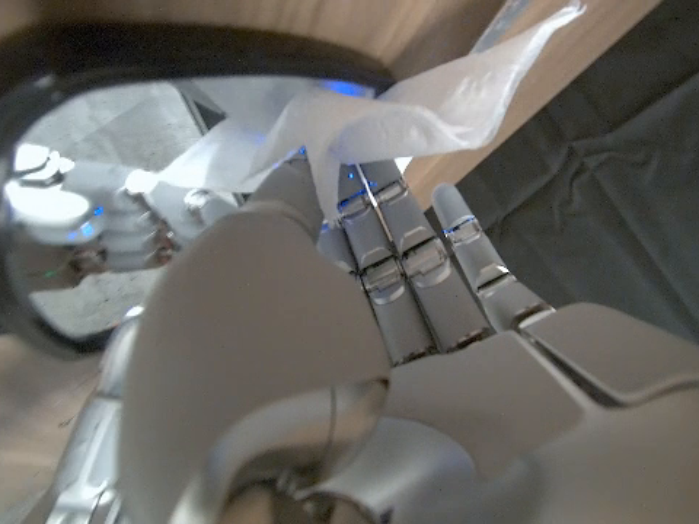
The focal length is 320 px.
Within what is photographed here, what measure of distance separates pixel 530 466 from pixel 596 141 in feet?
1.41

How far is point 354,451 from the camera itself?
50mm

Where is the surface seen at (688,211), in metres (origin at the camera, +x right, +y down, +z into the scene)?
(0.352, -0.048, 0.315)

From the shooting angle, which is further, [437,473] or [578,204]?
[578,204]

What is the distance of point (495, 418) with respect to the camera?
52mm

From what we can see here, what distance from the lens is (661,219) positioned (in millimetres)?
332

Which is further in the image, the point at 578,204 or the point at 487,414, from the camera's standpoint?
the point at 578,204

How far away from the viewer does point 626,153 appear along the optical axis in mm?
338

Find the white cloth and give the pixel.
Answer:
(392, 101)

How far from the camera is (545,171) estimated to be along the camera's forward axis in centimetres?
40.0

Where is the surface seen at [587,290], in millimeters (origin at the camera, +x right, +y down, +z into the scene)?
(311, 34, 402)

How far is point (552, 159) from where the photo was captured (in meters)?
0.39

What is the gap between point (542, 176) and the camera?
0.41 m

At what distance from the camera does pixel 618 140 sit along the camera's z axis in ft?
1.12

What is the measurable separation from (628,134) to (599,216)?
8.5cm

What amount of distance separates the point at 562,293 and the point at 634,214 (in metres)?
0.12
